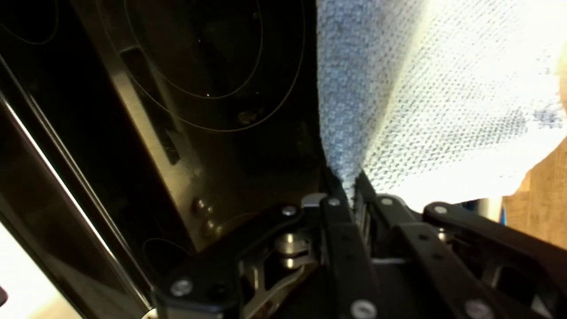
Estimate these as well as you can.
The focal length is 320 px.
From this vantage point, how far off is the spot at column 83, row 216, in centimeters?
56.7cm
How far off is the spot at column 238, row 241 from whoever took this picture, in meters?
0.103m
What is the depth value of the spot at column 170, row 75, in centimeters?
35.0cm
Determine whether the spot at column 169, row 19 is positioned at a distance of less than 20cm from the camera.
no
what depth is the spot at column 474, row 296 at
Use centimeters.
7.4cm
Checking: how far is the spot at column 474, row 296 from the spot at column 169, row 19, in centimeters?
32.8cm
